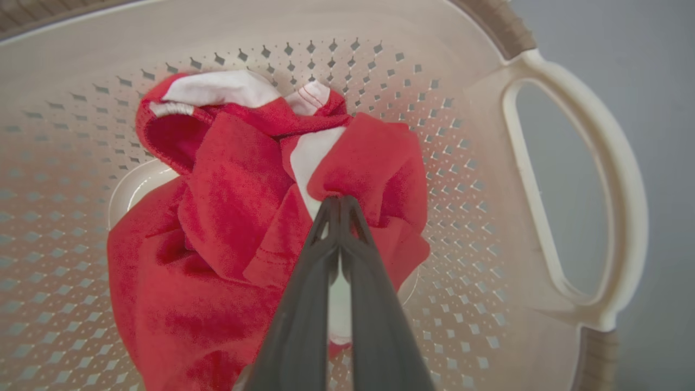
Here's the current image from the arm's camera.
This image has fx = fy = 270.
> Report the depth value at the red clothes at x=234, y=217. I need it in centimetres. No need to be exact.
Roughly 14cm from the viewpoint.
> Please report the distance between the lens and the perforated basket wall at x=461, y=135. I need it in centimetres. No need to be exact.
The depth is 15cm.
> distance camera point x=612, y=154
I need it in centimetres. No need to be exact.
Point x=612, y=154 sits about 9cm away.
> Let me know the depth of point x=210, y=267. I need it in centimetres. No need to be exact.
Point x=210, y=267 sits about 15cm away.
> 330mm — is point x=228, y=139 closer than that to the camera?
yes
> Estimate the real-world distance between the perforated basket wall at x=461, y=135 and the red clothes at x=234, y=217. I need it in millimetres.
131mm
